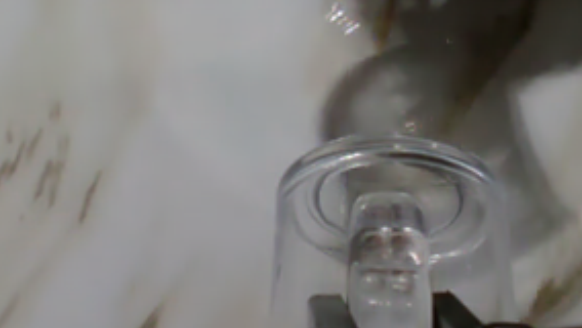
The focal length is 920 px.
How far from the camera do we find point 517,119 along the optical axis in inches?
14.30

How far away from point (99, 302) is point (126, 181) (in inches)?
2.53

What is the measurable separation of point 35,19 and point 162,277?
0.126 metres

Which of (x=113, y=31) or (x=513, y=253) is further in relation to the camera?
(x=513, y=253)

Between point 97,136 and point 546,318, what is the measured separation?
0.203 meters

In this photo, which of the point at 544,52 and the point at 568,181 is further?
the point at 568,181

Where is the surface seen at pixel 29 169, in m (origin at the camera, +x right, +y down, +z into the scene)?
(-0.111, 0.002, 0.388)

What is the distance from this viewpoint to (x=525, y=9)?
1.125ft

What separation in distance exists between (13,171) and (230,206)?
94mm

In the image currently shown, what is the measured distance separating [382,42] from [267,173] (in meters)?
0.073

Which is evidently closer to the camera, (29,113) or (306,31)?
(306,31)

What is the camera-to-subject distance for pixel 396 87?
1.182ft

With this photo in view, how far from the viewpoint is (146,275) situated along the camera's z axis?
1.339ft

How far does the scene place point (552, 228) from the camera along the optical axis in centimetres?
38.4

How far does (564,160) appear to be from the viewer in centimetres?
37.0

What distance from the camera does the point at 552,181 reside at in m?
0.375

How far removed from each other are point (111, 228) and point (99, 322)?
5.1 centimetres

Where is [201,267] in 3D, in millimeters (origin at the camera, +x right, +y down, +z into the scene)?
(-39, 45, 404)

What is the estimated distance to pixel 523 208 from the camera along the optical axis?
14.99 inches

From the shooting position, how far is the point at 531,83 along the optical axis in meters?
0.356

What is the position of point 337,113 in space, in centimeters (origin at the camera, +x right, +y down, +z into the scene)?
(1.8, -2.0, 36.7)
